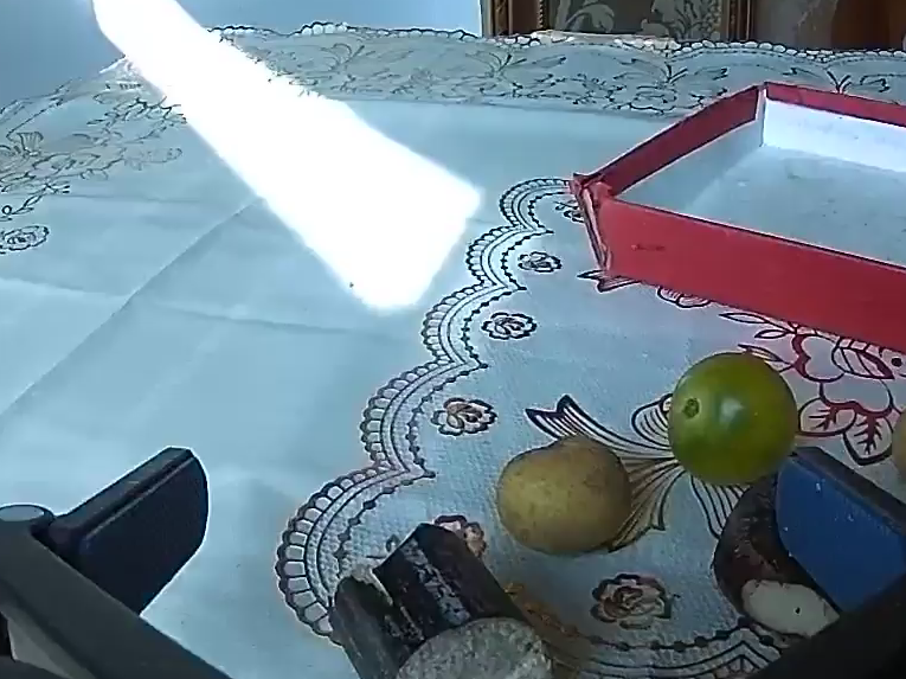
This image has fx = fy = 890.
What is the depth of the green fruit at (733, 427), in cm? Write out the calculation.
True size: about 3.4 cm
Endpoints: (733, 352), (733, 486)
Size in pixels = 486 - 352 = 134 px
Depth = focal length * true size / size in pixels = 890 * 3.4 / 134 = 22.6 cm
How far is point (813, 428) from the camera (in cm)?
23.8
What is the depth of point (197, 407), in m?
0.250
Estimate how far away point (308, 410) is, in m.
0.249
